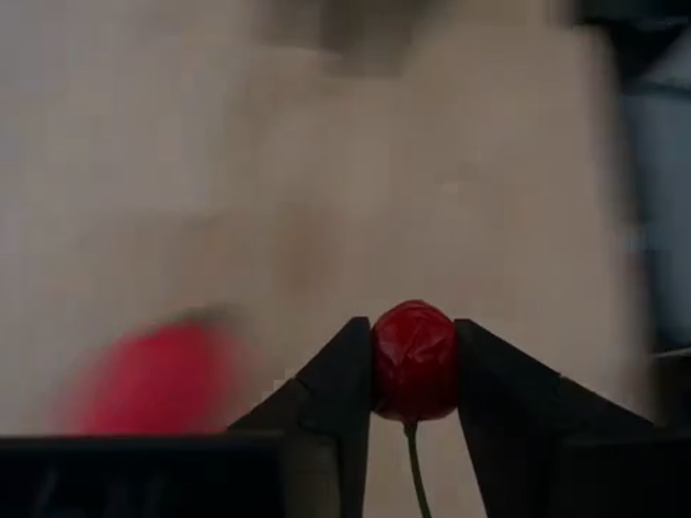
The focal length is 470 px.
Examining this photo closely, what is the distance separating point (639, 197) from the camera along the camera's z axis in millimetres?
259

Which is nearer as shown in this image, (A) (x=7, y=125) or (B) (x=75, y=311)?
(B) (x=75, y=311)

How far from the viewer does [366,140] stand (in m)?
0.25

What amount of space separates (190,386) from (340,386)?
0.10 meters

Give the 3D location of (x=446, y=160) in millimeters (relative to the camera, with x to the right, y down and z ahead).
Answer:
(55, -53, 251)

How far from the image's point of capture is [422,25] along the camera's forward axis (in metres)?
0.29

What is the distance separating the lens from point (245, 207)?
8.81 inches

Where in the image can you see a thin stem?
[412,461]

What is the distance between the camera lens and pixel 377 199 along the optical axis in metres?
0.23

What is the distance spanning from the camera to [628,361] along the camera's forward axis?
0.21m

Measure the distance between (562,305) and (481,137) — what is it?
0.10m

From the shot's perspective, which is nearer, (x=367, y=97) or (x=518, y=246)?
(x=518, y=246)

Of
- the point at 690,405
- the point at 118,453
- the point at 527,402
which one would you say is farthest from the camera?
the point at 690,405

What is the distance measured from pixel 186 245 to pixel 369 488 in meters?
0.13

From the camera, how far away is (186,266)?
8.18 inches

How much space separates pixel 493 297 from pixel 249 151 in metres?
0.14

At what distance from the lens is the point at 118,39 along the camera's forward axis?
10.09 inches

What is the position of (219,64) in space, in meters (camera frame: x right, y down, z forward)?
(-0.068, -0.106, 0.258)
